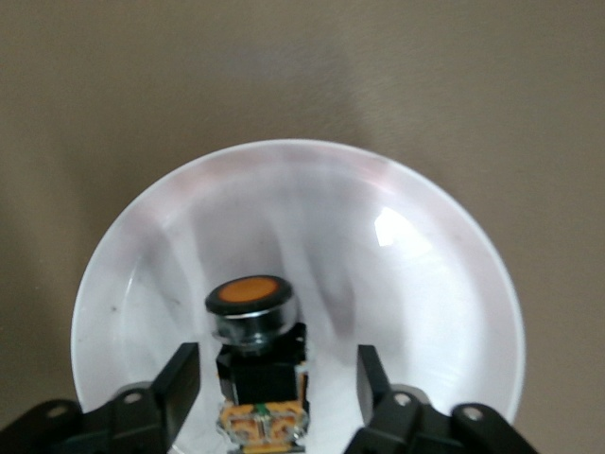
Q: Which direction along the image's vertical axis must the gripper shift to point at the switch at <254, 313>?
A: In this camera frame, the fingers aim at the switch at <254, 313> once they move up.
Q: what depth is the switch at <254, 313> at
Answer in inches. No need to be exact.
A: From the look of it, the switch at <254, 313> is 5 inches from the camera.
